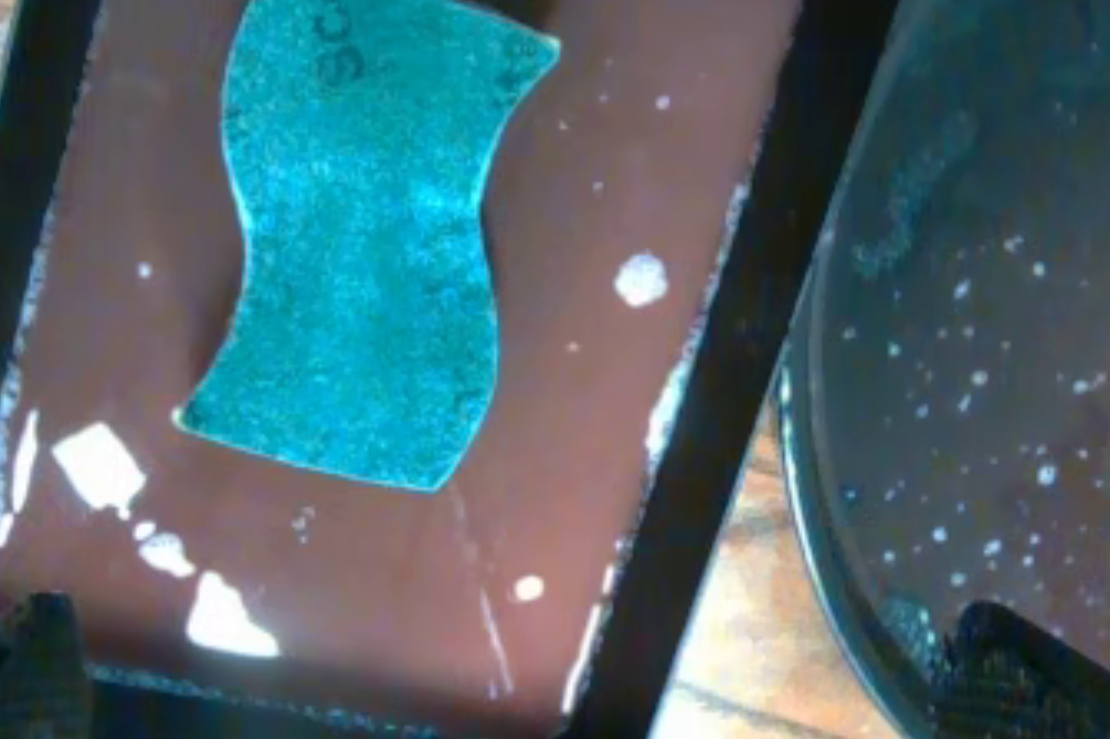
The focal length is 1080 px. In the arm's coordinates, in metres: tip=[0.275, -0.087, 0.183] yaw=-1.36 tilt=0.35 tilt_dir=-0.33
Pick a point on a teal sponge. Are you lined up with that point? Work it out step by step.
Teal sponge: pixel (362, 227)
Spot straight below the gripper: (383, 311)
Gap right in the picture ≈ -0.004 m
Gap up in the picture ≈ 0.020 m
Picture right, in the arm's axes = (cos(yaw), sin(yaw)) = (cos(-1.36), sin(-1.36)) = (0.209, -0.978)
Picture up, in the arm's axes = (-sin(yaw), cos(yaw)) = (0.978, 0.209)
Move = gap right * picture right + gap up * picture up = -0.004 * (0.209, -0.978) + 0.020 * (0.978, 0.209) = (0.019, 0.008) m
Target = tip + move = (0.275, -0.087) + (0.019, 0.008) = (0.294, -0.079) m
Length of the move = sqrt(0.019^2 + 0.008^2) = 0.021 m
Lined up (within 0.02 m)? 0.021 >= 0.02, so no
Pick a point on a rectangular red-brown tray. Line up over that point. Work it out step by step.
Rectangular red-brown tray: pixel (757, 111)
Spot straight below the gripper: (383, 311)
Gap right in the picture ≈ 0.102 m
Gap up in the picture ≈ 0.048 m
Picture right, in the arm's axes = (cos(yaw), sin(yaw)) = (cos(-1.36), sin(-1.36)) = (0.209, -0.978)
Picture up, in the arm's axes = (-sin(yaw), cos(yaw)) = (0.978, 0.209)
Move = gap right * picture right + gap up * picture up = 0.102 * (0.209, -0.978) + 0.048 * (0.978, 0.209) = (0.068, -0.090) m
Target = tip + move = (0.275, -0.087) + (0.068, -0.090) = (0.343, -0.177) m
Length of the move = sqrt(0.068^2 + (-0.090)^2) = 0.113 m
Lined up before the move (within 0.02 m)? 0.113 >= 0.02, so no
